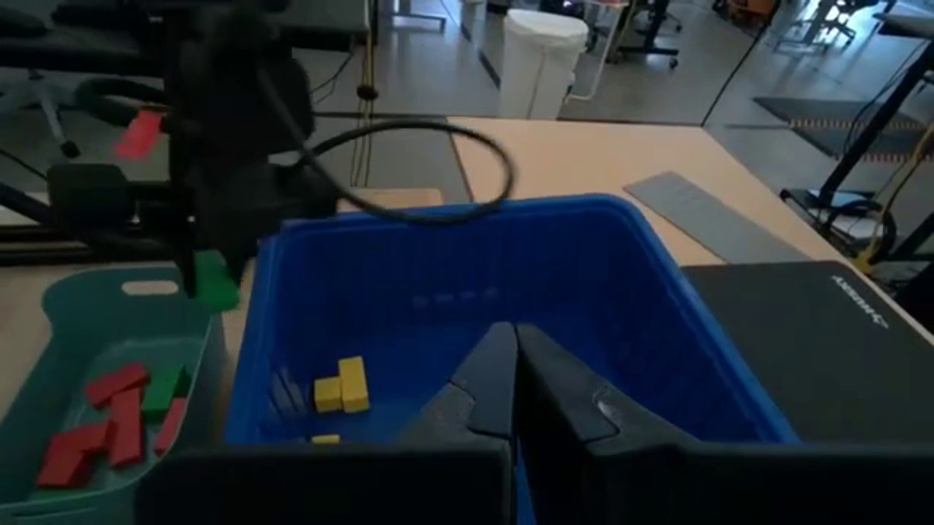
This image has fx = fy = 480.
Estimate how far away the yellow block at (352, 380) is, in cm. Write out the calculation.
Physical size ≈ 6.7 cm
Edges: (350, 357), (356, 412)
Apparent size = √((356 - 350)² + (412 - 357)²) = 55 px
Depth = focal length × physical size / apparent size = 480 × 6.7 / 55 = 58.5 cm
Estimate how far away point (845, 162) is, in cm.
241.7
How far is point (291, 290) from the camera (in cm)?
51.9
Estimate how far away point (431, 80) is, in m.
3.209
